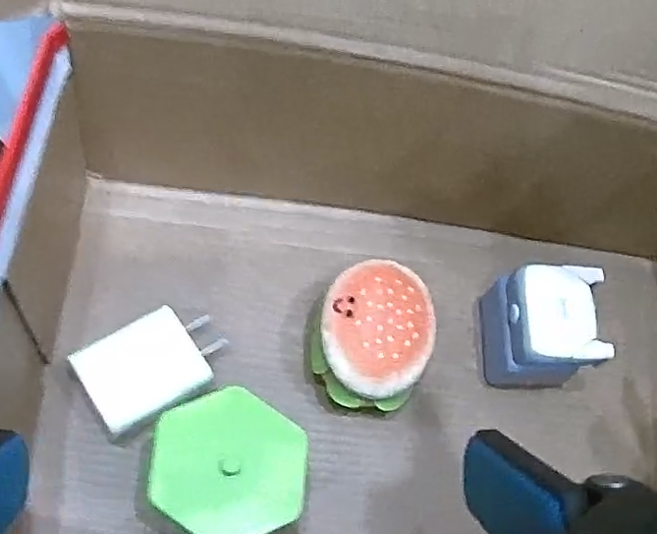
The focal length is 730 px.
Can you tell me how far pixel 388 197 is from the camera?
0.33 m

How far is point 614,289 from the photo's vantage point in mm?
351

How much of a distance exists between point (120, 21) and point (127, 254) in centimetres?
11.2

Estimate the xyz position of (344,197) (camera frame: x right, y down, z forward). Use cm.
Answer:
(0.7, -3.1, 32.8)

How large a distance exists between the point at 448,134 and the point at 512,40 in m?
0.05

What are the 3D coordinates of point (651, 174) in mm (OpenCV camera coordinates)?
(138, -39, 291)

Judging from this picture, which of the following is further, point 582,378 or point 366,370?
point 582,378

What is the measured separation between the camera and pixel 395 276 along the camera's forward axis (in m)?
0.30

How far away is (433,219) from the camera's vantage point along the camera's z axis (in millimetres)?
342

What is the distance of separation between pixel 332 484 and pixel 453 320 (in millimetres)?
92

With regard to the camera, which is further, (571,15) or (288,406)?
(288,406)

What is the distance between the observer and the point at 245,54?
245mm

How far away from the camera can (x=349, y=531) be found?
281 mm

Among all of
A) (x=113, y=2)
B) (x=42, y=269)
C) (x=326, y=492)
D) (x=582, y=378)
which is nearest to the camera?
(x=113, y=2)

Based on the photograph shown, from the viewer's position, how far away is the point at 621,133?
26.8 centimetres

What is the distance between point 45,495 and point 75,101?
6.06 inches

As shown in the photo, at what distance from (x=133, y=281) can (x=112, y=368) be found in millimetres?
50

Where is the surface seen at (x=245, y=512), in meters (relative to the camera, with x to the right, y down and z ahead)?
(-0.026, 0.081, 0.232)

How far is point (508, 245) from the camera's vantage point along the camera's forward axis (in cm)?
34.9

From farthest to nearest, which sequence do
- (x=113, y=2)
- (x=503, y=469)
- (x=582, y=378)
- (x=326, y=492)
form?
1. (x=582, y=378)
2. (x=326, y=492)
3. (x=113, y=2)
4. (x=503, y=469)

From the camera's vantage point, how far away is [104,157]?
30.7cm

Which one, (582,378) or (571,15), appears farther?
(582,378)

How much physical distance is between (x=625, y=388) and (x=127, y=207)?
9.77 inches
